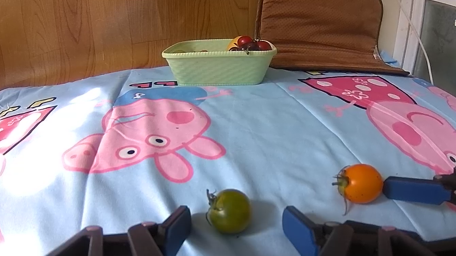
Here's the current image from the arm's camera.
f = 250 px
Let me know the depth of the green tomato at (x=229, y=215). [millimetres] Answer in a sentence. Relative to the camera, the green tomato at (x=229, y=215) sits at a depth of 144 millimetres.
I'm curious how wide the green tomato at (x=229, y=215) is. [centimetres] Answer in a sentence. Side to side, the width of the green tomato at (x=229, y=215) is about 2.6 centimetres.
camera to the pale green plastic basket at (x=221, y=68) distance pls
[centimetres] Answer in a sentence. The pale green plastic basket at (x=221, y=68) appears at a camera distance of 34.8 centimetres.
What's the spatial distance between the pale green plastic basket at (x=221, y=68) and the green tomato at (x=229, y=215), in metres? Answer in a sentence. The real-world distance between the pale green plastic basket at (x=221, y=68) and the green tomato at (x=229, y=215) is approximately 0.258 metres.
